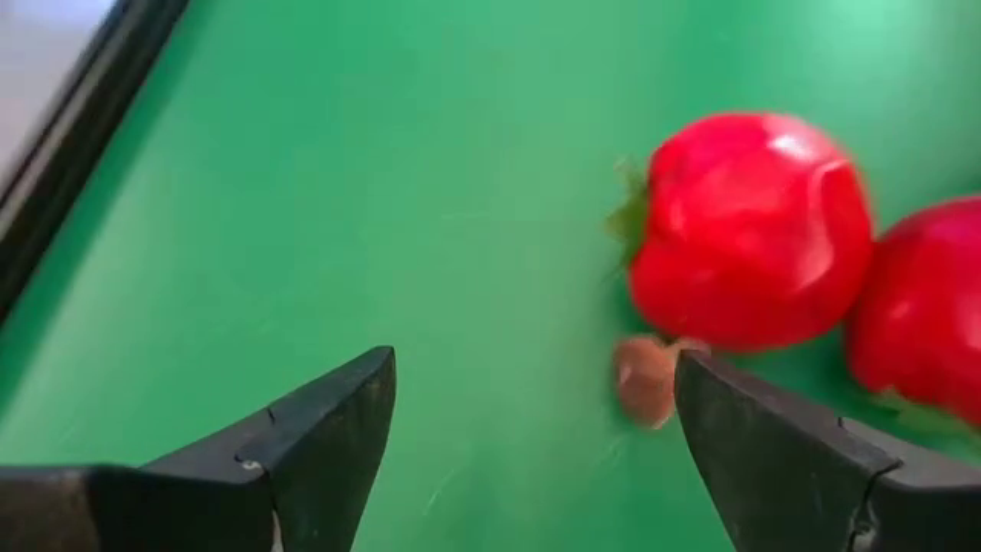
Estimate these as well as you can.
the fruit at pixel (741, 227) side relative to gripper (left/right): right
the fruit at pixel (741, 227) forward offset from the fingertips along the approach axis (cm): 2.2
